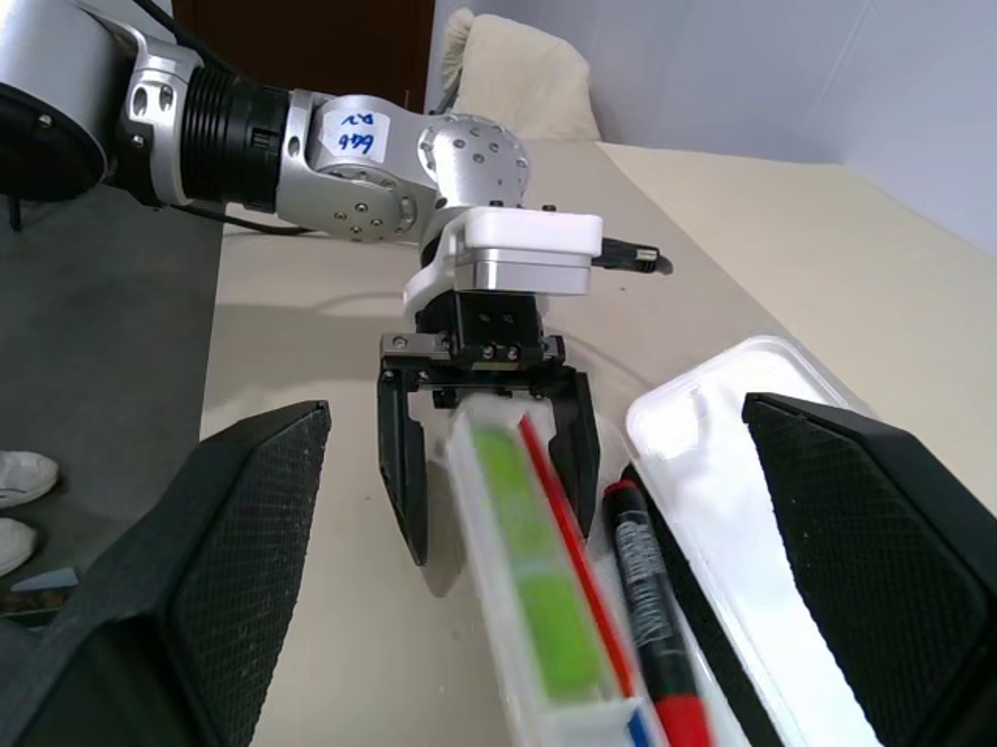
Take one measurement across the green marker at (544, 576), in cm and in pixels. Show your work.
Real size ~ 10.5 cm
Opposite edges: (502, 430), (580, 698)
Apparent size = sqrt((580 - 502)**2 + (698 - 430)**2) = 279 px
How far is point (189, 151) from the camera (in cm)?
24.4
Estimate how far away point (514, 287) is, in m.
0.199
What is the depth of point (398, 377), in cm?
25.1
